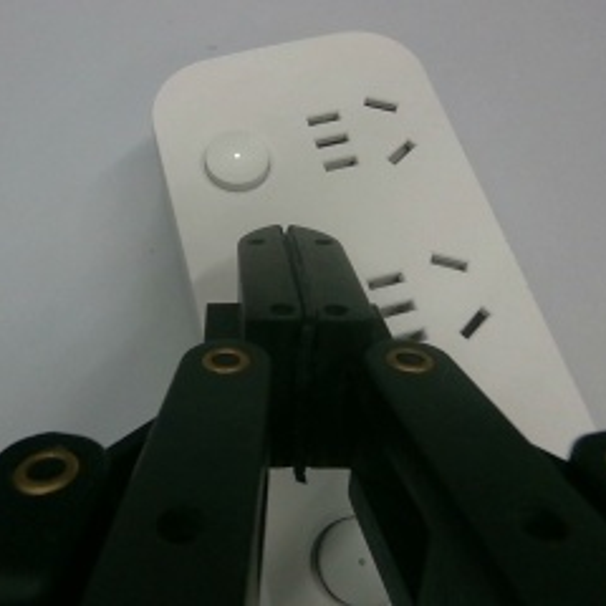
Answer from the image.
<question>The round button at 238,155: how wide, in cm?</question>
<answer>About 1.4 centimetres across.</answer>
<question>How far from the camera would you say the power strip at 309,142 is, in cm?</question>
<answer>About 12.8 centimetres from the camera.</answer>
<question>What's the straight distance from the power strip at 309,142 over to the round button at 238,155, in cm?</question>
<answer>It's about 1.7 centimetres.</answer>
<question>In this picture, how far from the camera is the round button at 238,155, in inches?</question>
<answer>About 4.9 inches from the camera.</answer>
